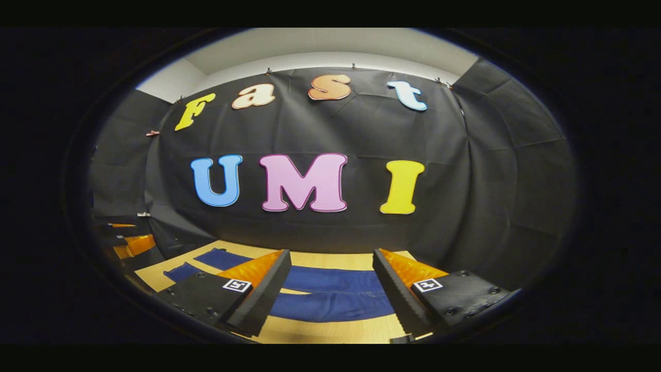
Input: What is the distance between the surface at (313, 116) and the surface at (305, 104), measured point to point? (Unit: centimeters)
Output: 8.6 cm
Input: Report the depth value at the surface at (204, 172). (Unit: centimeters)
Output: 66.7 cm
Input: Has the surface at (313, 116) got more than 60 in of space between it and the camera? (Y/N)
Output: N
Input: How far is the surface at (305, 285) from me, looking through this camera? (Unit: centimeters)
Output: 57.6 cm
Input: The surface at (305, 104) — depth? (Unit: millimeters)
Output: 660 mm
